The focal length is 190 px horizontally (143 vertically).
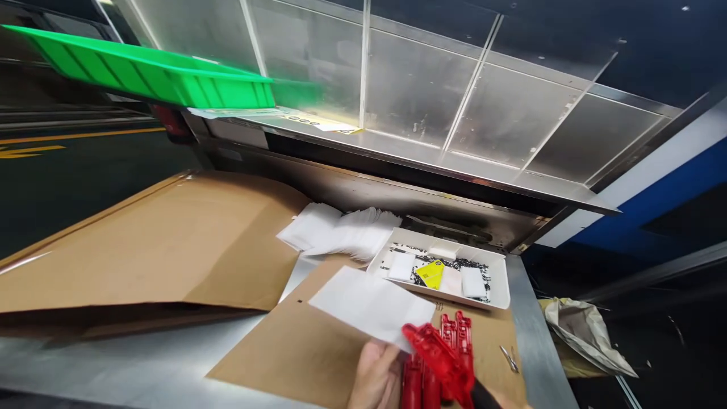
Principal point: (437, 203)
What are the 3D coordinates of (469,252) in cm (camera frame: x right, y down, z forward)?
(10.5, 21.3, 60.8)

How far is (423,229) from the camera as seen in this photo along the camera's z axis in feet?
2.101

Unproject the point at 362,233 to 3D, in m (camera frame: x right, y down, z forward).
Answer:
(-0.219, 0.117, 0.543)

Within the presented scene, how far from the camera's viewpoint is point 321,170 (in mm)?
601

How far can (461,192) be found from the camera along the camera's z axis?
616mm

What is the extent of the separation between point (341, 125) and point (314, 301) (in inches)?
18.05

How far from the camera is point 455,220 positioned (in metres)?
0.656

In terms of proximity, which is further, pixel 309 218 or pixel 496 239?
pixel 496 239

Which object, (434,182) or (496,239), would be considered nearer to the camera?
(434,182)

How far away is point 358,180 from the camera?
60.5 cm

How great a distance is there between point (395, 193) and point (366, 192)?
101 millimetres

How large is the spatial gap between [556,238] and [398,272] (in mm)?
597

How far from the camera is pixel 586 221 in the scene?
637 mm

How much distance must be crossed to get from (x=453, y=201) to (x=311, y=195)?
51.3 centimetres

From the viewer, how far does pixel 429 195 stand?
0.621m

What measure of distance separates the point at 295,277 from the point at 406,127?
57.8 cm

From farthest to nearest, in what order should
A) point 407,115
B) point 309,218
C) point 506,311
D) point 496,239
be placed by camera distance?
point 496,239 > point 309,218 > point 506,311 > point 407,115

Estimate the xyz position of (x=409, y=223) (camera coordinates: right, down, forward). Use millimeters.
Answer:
(-105, 97, 678)

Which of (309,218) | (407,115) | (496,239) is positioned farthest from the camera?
(496,239)

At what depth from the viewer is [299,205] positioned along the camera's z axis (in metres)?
0.615

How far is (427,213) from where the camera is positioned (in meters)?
0.653

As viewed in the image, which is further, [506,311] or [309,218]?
[309,218]

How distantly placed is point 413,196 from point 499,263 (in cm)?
40.2
